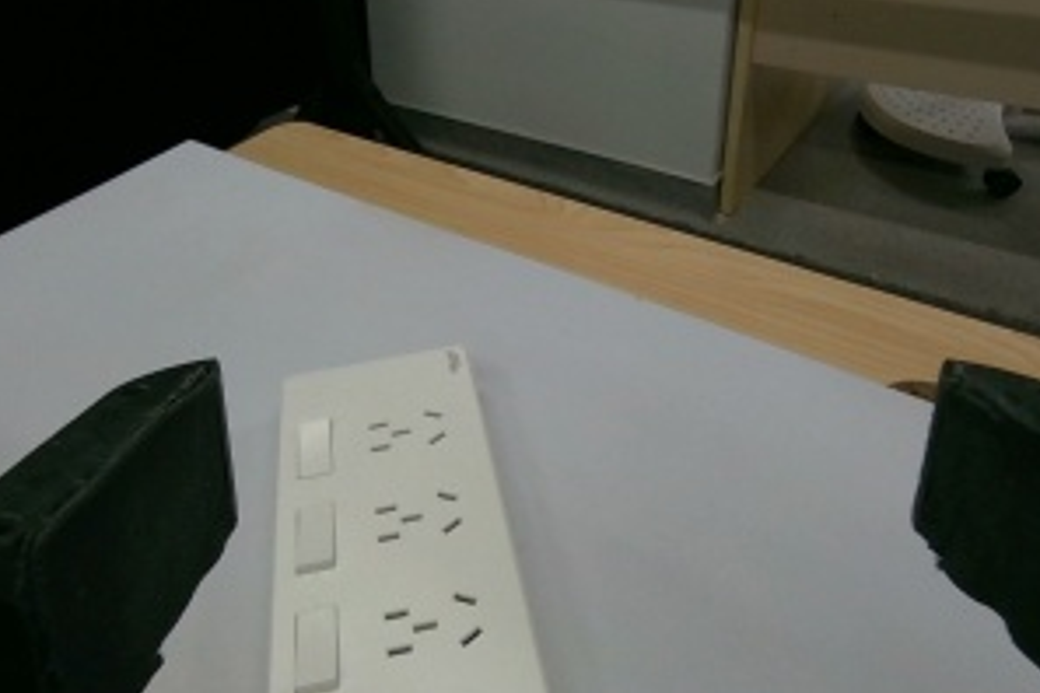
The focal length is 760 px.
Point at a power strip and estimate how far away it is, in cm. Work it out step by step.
Location: (393, 568)
Edges: (278, 553), (512, 553)
Size in pixels = 512 - 278 = 234 px
Real size: about 8.5 cm
Depth = focal length * real size / size in pixels = 760 * 8.5 / 234 = 27.6 cm
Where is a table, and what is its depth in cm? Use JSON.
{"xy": [744, 295], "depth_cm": 43.4}
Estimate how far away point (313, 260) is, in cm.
46.3
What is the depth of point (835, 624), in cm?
26.1
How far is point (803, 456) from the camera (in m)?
0.318
